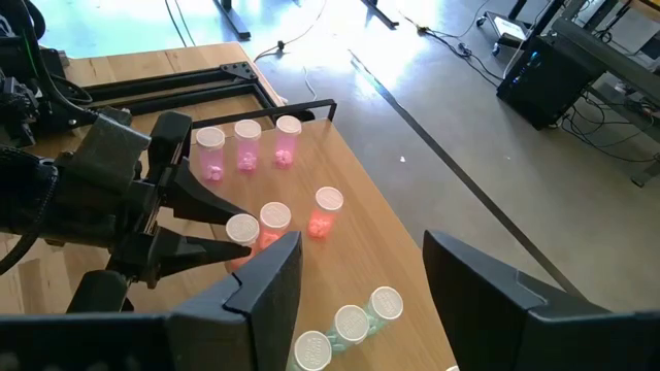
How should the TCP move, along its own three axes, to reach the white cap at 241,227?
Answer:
0.088 meters left; 0.071 meters down; 0.147 meters forward.
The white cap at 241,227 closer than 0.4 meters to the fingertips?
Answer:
Yes.
